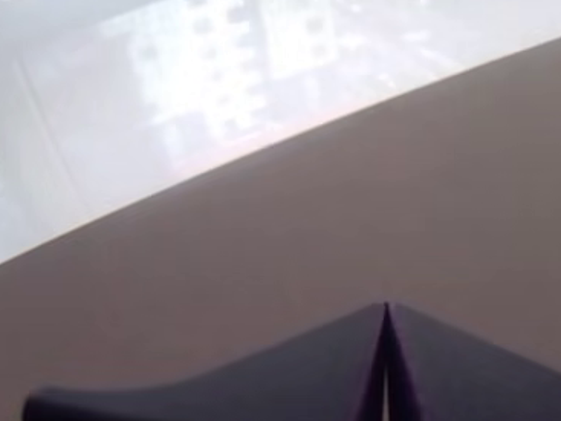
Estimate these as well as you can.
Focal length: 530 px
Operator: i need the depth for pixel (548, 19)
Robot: ~0.761 meters
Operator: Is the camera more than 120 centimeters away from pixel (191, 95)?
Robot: No
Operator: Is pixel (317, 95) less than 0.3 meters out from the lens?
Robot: No
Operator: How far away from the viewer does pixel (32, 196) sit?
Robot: ~0.618 meters
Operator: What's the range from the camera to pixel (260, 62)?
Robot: ~0.638 meters
